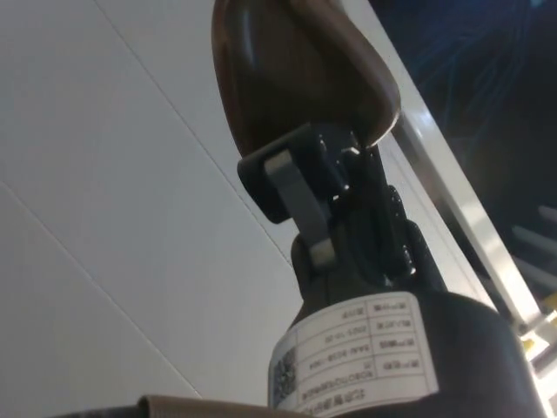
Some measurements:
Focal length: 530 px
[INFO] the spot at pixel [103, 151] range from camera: 3.8 ft
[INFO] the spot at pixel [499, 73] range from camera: 9.0 ft
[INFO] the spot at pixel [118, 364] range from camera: 4.4 ft
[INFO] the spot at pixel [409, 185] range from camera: 4.8 ft
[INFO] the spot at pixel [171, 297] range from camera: 4.3 ft
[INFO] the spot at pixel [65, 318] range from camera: 4.1 ft
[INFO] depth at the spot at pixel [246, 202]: 4.2 ft
